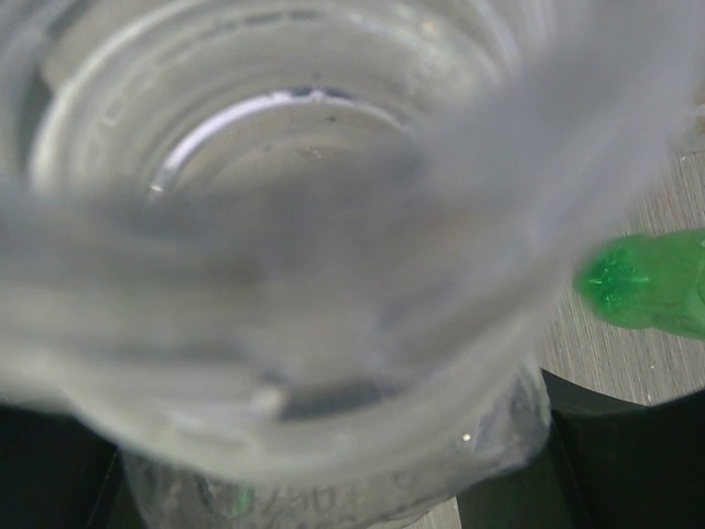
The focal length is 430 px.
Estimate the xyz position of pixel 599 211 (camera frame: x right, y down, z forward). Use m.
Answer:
(0.206, -0.044, 0.358)

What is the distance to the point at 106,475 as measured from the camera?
33mm

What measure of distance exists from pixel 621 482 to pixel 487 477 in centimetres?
1.1

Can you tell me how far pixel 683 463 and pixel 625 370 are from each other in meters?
0.326

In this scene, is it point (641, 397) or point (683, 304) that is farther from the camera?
point (683, 304)

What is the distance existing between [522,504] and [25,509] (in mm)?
33

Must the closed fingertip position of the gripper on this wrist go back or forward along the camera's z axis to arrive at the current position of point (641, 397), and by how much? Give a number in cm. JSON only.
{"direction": "back", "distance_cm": 11.6}

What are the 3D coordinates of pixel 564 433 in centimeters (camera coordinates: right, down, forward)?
(1.6, 1.3, 3.2)

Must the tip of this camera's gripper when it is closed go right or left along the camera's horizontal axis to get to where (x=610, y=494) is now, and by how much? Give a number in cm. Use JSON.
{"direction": "right", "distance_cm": 2.1}

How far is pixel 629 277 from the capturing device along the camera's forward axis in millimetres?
245

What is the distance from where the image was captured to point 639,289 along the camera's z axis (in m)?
0.236

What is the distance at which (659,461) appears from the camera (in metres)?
0.030

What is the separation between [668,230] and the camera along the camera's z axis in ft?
1.009

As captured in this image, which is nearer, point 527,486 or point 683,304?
point 527,486

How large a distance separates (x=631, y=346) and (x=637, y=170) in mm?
140

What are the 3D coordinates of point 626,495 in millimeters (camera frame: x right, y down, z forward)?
(19, 16, 29)

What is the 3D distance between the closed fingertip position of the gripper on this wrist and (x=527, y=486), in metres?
0.121

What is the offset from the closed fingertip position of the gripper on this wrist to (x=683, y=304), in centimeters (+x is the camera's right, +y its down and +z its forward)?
(16.5, 0.2, 6.0)

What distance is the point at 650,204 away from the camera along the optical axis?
12.09 inches

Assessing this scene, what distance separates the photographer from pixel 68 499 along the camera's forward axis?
0.029 metres

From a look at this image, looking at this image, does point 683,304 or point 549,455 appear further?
point 683,304

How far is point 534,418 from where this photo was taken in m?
0.032

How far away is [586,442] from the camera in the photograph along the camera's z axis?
3.1cm
